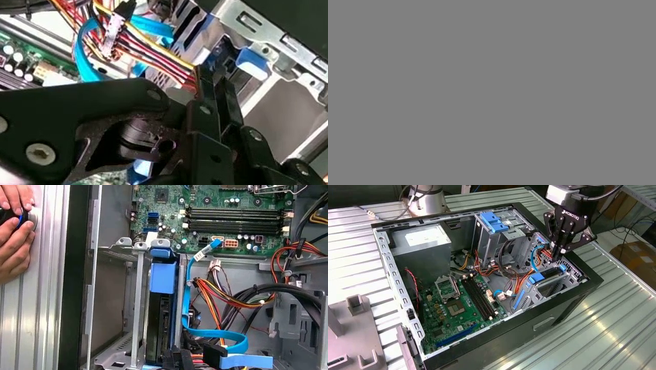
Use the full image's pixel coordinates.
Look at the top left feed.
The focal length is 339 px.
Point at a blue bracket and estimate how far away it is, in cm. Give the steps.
Position in the image: (244, 67)
Opposite edges: (238, 54), (268, 73)
Span in pixels = √((268 − 238)² + (73 − 54)²) = 36 px
True span ≈ 1.8 cm
Depth = focal length × true span / span in pixels = 339 × 1.8 / 36 = 17.0 cm
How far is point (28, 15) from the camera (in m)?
0.238
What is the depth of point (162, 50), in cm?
15.5
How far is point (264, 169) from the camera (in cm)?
10.2
